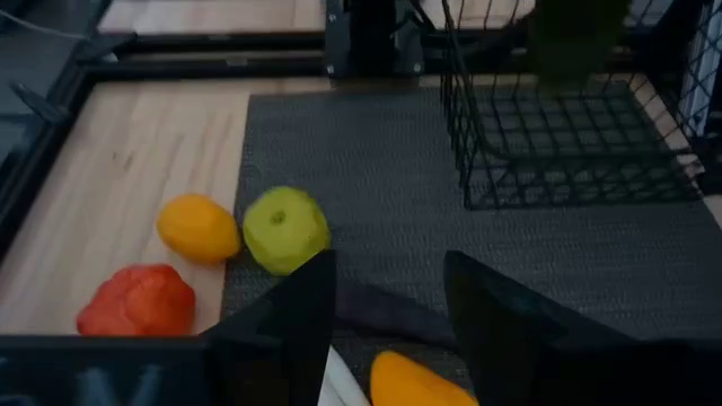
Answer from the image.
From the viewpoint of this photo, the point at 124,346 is 3.4 centimetres away.
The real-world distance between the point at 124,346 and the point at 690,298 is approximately 43.8 centimetres.
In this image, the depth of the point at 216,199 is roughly 38.0 centimetres.
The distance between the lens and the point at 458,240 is 35.5 centimetres.
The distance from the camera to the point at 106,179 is 39.3 centimetres.
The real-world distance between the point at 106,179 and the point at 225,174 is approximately 12.9 centimetres.
